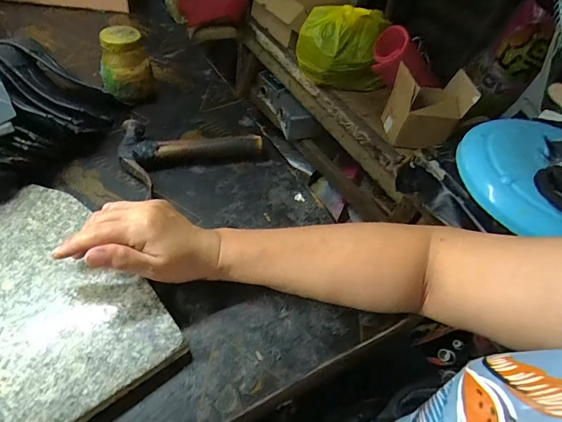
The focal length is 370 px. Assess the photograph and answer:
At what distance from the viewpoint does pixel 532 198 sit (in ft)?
1.97

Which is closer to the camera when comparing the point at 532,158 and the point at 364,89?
the point at 532,158

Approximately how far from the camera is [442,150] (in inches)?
28.20

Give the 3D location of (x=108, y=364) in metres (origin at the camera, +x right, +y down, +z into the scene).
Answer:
(-0.142, 0.125, 0.295)

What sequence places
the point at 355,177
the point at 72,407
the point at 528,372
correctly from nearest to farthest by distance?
the point at 528,372
the point at 72,407
the point at 355,177

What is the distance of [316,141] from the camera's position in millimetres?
1281

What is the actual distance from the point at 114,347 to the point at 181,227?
11.6 cm

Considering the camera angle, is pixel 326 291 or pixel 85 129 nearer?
pixel 326 291

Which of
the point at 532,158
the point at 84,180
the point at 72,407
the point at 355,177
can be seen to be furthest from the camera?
the point at 355,177

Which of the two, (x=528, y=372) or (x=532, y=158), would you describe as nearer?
(x=528, y=372)

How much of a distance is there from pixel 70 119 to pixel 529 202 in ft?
2.17

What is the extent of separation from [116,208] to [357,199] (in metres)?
0.99

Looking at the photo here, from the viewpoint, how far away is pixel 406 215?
2.531 ft

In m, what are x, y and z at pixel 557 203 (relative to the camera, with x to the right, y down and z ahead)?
(0.403, -0.012, 0.596)

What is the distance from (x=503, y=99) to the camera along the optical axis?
182.0 cm

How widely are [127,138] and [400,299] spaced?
370 millimetres

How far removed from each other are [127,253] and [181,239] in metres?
0.05

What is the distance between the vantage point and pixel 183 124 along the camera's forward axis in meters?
0.53

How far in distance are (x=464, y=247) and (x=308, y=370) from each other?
17.2cm

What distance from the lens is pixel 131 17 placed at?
72.8 centimetres

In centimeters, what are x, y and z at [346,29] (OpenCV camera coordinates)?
(16.4, -46.6, 97.4)

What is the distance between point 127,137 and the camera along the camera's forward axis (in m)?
0.46

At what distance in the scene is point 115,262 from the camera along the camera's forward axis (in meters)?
0.29
